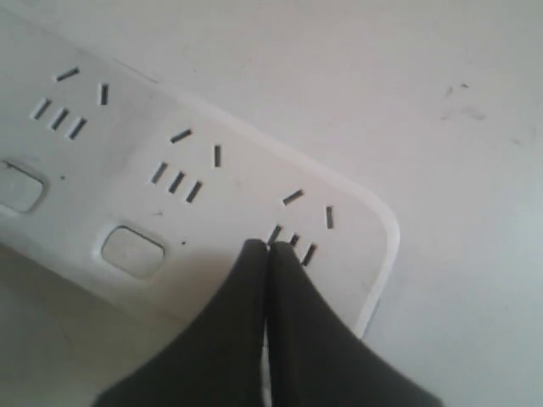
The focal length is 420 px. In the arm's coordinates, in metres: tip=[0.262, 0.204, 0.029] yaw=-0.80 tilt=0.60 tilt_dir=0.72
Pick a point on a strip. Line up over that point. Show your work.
Strip: pixel (170, 162)
Where the gripper would land: (265, 292)
Gap right in the picture ~ -0.032 m
Gap up in the picture ~ 0.042 m
Picture right, in the arm's axes = (cos(yaw), sin(yaw)) = (cos(-0.80), sin(-0.80)) = (0.697, -0.717)
Picture up, in the arm's axes = (-sin(yaw), cos(yaw)) = (0.717, 0.697)
Move = gap right * picture right + gap up * picture up = -0.032 * (0.697, -0.717) + 0.042 * (0.717, 0.697) = (0.008, 0.052) m
Target = tip + move = (0.262, 0.204) + (0.008, 0.052) = (0.270, 0.256) m
Distance to move = sqrt(0.008**2 + 0.052**2) = 0.053 m
Lined up already (within 0.02 m)? 0.053 >= 0.02, so no
